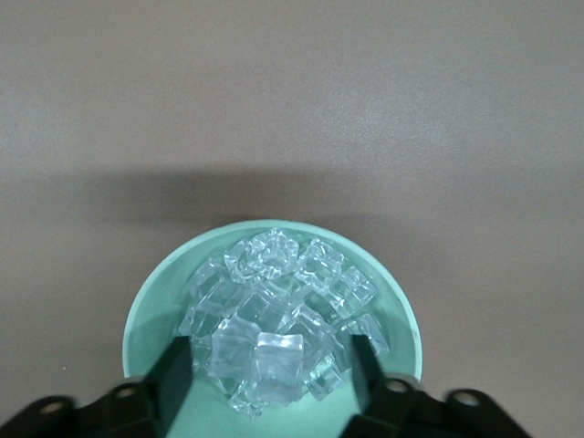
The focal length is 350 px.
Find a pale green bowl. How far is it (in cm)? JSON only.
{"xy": [159, 307], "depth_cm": 17.0}
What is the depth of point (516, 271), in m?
0.201
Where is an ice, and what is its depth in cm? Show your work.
Pixel: (276, 364)
Opposite edges: (274, 401), (279, 335)
Apparent size = √((279 - 274)² + (401 - 335)²) = 66 px
Physical size ≈ 3.5 cm
Distance = focal length × physical size / apparent size = 350 × 3.5 / 66 = 18.6 cm
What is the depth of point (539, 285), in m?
0.202
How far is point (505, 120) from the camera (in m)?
0.188
